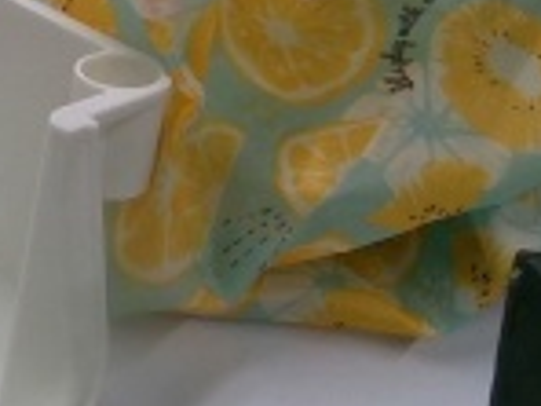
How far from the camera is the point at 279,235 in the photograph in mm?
197

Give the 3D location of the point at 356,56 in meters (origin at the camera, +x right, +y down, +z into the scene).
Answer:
(0.020, -0.035, 0.203)

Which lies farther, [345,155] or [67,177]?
[345,155]

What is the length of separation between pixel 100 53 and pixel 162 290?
63mm

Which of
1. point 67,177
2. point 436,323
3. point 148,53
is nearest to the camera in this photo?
point 67,177

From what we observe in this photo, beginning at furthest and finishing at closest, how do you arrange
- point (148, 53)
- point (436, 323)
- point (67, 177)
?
point (436, 323), point (148, 53), point (67, 177)

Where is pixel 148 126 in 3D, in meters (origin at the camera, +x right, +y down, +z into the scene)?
(-0.024, -0.015, 0.156)

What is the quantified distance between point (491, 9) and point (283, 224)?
78 mm

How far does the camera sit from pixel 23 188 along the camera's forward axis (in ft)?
0.626

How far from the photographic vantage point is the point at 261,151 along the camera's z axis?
0.647ft

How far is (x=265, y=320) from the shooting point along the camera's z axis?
0.221 m

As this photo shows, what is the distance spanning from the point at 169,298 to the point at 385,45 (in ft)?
0.267

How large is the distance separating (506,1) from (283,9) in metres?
0.063

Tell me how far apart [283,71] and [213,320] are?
0.070 metres

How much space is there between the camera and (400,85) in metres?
0.208

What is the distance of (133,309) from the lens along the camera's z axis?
19.5 cm

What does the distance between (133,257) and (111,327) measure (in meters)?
0.031

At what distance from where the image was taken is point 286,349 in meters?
0.216

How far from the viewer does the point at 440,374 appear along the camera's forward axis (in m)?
0.222

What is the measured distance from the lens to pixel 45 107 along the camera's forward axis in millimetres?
178

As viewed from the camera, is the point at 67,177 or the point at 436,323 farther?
the point at 436,323

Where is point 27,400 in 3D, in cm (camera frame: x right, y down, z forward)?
(-5.1, 4.2, 15.9)

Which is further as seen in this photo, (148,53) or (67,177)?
(148,53)
